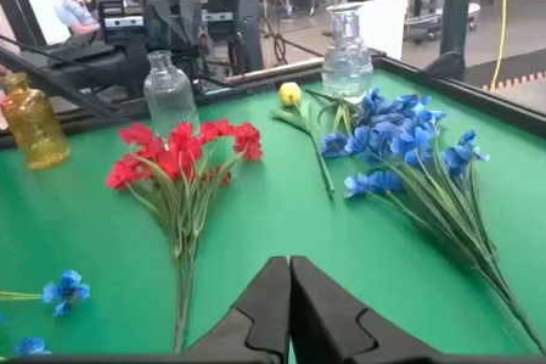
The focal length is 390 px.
The separation between the fingertips and the red spray measures 325 mm.
